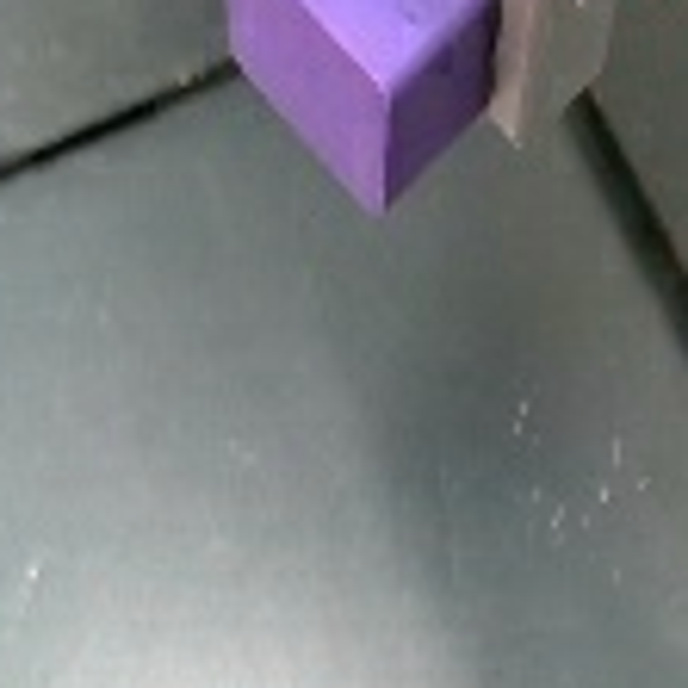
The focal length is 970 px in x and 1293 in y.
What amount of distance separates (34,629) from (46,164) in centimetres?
10.2

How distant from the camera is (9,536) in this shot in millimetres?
246

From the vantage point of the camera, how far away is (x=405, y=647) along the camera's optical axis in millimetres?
231

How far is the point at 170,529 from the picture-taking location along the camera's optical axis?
244mm

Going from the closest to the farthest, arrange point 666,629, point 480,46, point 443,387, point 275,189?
point 480,46
point 666,629
point 443,387
point 275,189

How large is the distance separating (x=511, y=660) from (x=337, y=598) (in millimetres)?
42

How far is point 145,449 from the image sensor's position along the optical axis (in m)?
0.252

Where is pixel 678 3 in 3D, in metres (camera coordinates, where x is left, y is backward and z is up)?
(-0.091, -0.254, 0.069)

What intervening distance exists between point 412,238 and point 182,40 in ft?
0.264

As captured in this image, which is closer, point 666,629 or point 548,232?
point 666,629

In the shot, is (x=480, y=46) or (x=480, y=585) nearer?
(x=480, y=46)

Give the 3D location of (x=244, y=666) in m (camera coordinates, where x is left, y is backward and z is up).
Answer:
(0.022, -0.232, -0.055)

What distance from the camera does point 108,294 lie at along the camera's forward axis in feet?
0.881

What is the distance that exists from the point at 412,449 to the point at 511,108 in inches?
5.08

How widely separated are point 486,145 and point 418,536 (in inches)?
3.56

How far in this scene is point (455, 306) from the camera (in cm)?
26.2

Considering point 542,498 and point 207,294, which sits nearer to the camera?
point 542,498

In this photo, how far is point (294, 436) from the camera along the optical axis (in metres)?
0.251

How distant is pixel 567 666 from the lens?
0.228 meters

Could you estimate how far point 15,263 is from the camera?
273 mm

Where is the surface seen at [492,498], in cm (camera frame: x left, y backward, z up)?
(-3.7, -24.3, -2.8)

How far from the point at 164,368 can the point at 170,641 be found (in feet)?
0.175

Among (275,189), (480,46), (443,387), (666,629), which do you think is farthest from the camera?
(275,189)
